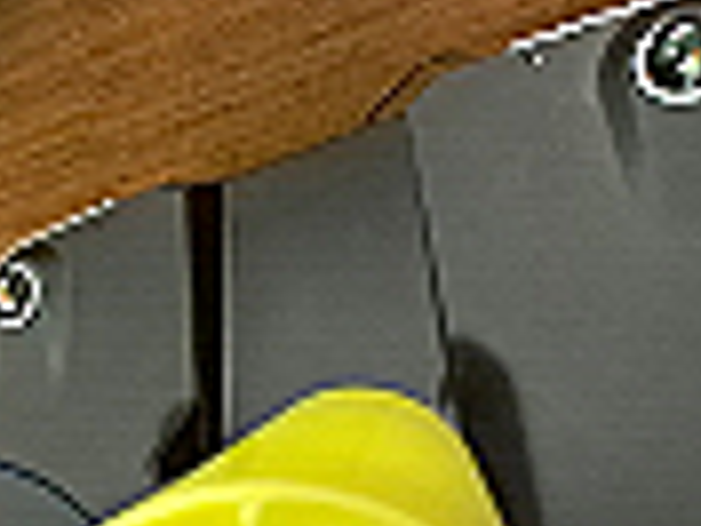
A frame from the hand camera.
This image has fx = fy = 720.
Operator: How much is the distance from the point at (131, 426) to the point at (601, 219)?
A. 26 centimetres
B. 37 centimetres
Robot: B
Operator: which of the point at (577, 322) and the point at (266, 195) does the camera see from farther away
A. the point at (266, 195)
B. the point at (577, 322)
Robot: A
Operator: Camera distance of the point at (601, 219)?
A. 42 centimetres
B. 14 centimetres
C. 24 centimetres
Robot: A
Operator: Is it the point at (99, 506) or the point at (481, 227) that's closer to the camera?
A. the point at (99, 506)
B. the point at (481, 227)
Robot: B
